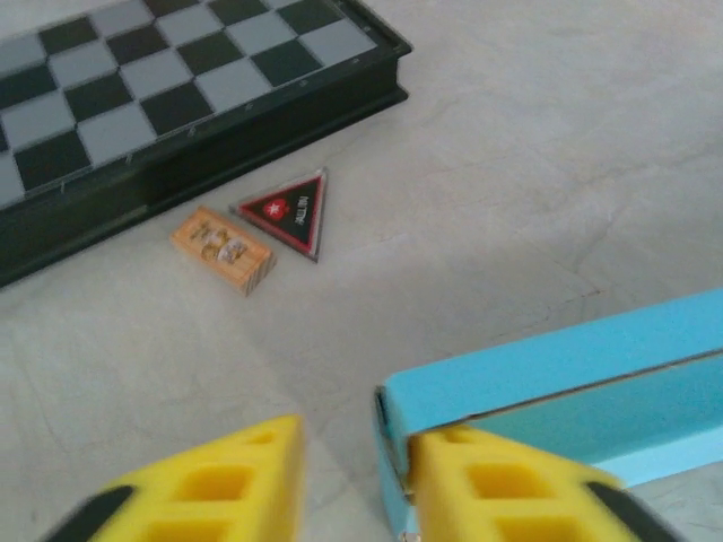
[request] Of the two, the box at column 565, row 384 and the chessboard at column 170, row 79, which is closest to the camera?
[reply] box
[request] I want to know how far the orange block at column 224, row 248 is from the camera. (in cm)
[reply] 25.9
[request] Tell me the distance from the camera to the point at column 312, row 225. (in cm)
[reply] 27.5
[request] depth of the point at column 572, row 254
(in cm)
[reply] 26.7
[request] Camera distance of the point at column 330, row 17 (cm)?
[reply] 32.4
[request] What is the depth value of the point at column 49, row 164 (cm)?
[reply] 26.1
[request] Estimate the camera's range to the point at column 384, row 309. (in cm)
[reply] 25.3
